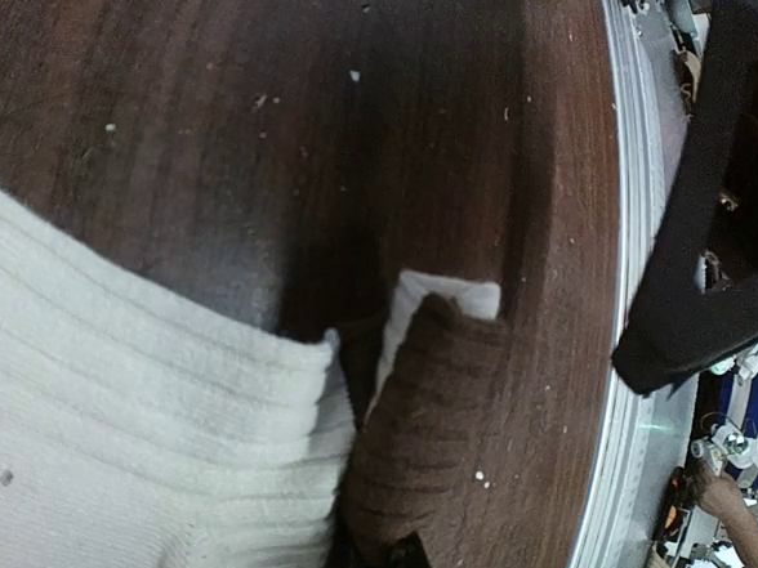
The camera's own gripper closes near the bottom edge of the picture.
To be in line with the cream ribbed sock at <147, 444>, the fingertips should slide 38 millimeters to the left.
